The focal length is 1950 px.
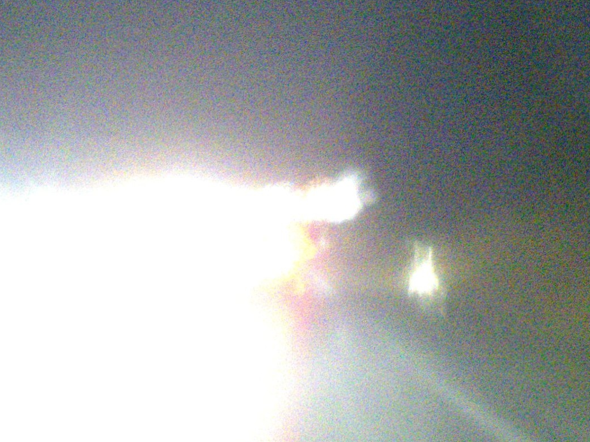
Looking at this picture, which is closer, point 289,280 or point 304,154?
point 289,280

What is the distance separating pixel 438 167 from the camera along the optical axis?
77162 millimetres

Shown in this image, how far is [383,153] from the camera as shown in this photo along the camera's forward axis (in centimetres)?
7714

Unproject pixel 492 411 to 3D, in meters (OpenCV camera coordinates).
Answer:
(1.60, 1.53, 15.76)

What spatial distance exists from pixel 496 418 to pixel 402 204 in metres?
61.9

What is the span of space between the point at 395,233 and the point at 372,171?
2.58 metres

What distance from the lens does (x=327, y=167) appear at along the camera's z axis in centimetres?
7714

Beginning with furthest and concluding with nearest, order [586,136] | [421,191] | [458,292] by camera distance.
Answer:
1. [421,191]
2. [458,292]
3. [586,136]

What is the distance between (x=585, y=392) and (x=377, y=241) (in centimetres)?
6013

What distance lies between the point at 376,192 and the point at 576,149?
6331 cm

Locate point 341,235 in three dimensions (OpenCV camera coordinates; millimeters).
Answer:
(1823, 573, 77248)

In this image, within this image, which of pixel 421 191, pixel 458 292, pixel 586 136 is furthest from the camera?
pixel 421 191

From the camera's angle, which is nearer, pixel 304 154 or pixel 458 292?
pixel 458 292

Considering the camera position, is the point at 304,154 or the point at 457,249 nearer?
the point at 457,249

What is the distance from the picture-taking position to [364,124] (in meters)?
77.2

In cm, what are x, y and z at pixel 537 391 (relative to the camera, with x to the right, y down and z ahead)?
(222, 155, 1784)

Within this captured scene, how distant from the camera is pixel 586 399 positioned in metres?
16.9

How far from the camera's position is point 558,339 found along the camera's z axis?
85.6 feet

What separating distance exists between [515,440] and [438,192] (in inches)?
2494

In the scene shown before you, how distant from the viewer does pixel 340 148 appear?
77.2 metres

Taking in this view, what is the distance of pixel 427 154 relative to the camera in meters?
77.1

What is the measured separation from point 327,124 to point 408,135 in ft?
10.5

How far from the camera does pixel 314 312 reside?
3172cm
